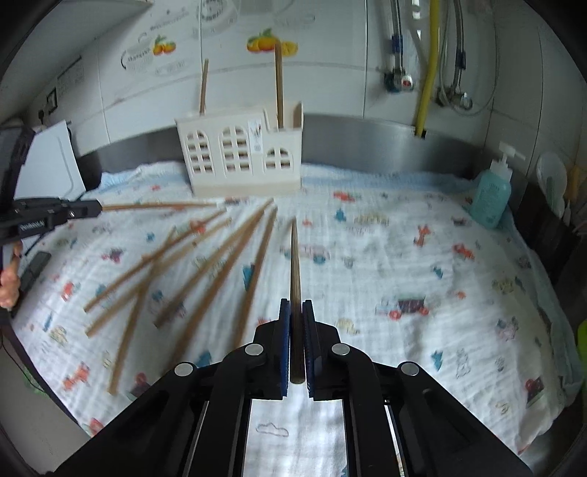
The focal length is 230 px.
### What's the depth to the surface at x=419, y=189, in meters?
About 0.379 meters

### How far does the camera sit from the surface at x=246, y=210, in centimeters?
About 31.7 centimeters

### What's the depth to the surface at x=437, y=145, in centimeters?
About 37.4 centimeters

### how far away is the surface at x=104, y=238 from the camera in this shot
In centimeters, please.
About 27.9 centimeters

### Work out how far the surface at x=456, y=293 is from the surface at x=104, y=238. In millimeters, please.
About 505 millimeters

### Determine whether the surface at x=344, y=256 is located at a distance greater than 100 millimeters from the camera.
Yes

